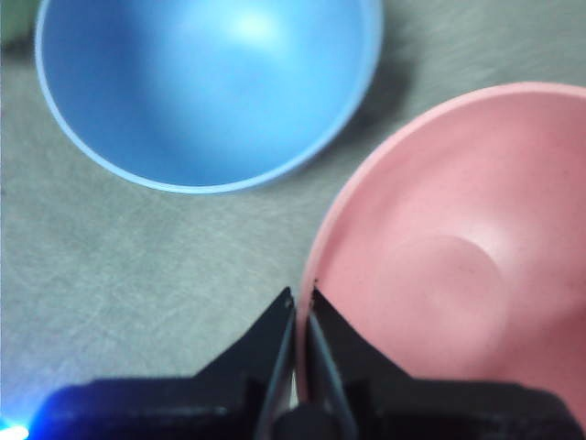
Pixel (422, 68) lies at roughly 248 millimetres from the camera.
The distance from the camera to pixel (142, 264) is 234 millimetres.
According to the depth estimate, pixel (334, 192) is 238 millimetres from the camera.
